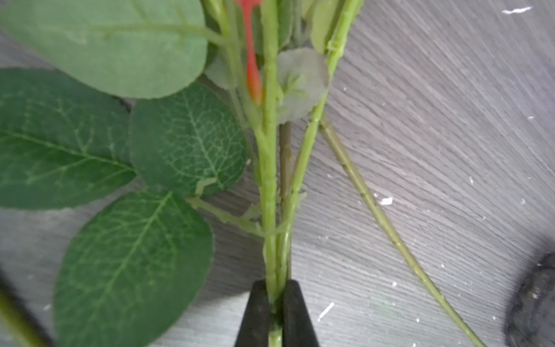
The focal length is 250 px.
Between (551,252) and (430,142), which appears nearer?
(430,142)

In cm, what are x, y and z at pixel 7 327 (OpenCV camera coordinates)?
(-7.9, 4.2, 7.3)

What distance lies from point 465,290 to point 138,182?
201mm

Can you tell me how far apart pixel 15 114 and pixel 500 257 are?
256mm

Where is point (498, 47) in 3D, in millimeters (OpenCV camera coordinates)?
(117, -62, 128)

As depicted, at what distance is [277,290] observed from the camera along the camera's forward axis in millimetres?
91

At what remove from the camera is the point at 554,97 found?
15.8 centimetres

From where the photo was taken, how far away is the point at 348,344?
13.5cm

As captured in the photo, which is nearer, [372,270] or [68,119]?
[68,119]

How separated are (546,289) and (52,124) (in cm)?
29.1

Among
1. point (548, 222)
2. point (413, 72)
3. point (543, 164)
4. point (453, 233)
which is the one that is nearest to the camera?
point (413, 72)

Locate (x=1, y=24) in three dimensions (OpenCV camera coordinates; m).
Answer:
(-0.069, -0.035, 0.057)

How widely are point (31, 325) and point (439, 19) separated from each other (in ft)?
0.615

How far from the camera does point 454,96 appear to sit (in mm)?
123

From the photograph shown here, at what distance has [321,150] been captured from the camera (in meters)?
0.101

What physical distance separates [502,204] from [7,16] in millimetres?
240

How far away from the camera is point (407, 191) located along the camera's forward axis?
12.5 centimetres

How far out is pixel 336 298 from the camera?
12.4 cm

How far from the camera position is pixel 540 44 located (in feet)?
0.460

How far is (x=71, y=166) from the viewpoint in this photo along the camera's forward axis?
0.215 ft

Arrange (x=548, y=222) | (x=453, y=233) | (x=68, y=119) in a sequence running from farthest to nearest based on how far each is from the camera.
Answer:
1. (x=548, y=222)
2. (x=453, y=233)
3. (x=68, y=119)

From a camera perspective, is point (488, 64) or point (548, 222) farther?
point (548, 222)

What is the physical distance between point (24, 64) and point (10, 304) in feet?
0.214
